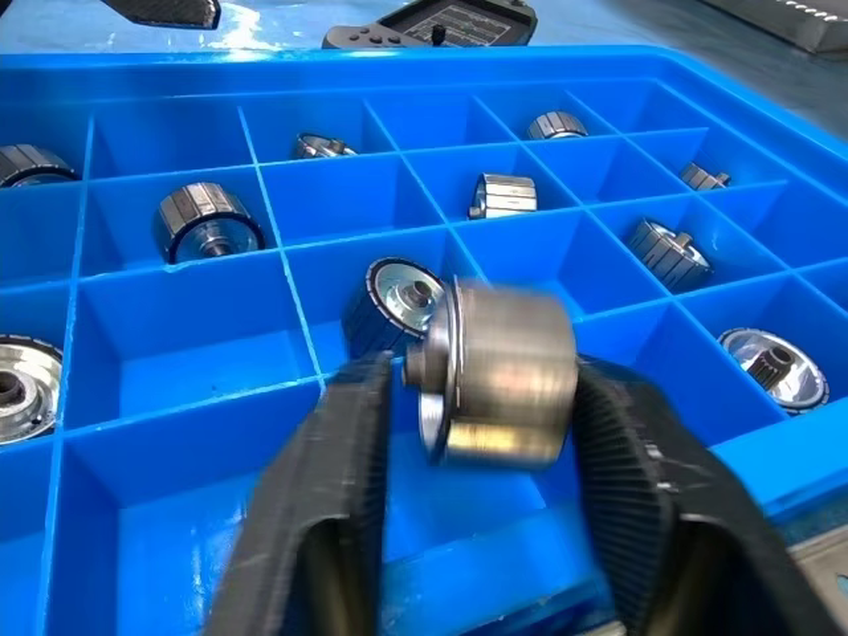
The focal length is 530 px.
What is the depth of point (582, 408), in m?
0.09
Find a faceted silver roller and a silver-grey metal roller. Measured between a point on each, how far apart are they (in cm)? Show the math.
Faceted silver roller: pixel (667, 252), depth ≈ 19.7 cm
Silver-grey metal roller: pixel (202, 221), depth ≈ 16.9 cm
Gap across the image ≈ 16.4 cm
Depth gap = 19.7 − 16.9 = 2.8 cm
Total distance = √(gap across the image² + depth gap²) = √(16.4² + 2.8²) = 16.6 cm
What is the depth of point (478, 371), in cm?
8.6
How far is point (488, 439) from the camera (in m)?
0.09
